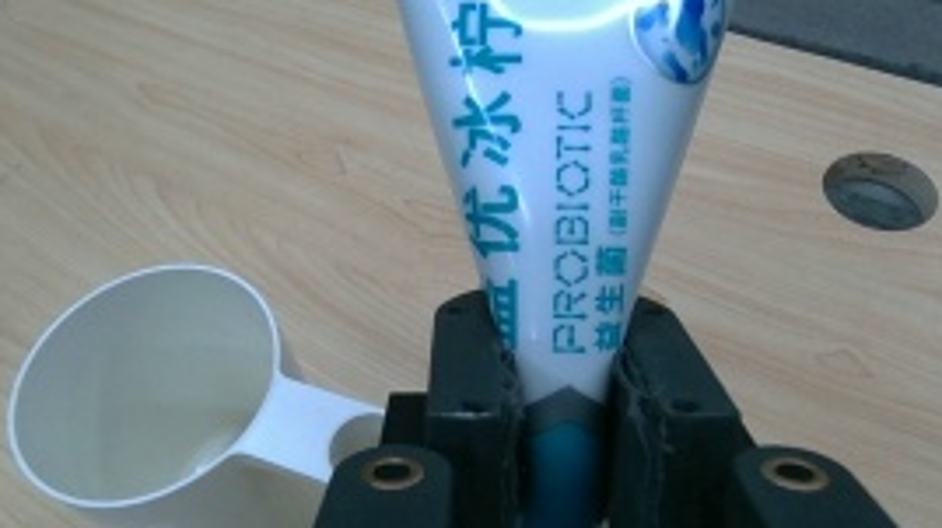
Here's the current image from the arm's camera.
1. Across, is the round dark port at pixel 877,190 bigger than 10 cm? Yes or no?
No.
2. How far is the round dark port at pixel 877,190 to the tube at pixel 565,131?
They're about 32.8 cm apart.
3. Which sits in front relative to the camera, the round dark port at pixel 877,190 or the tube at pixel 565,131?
The closer one is the tube.
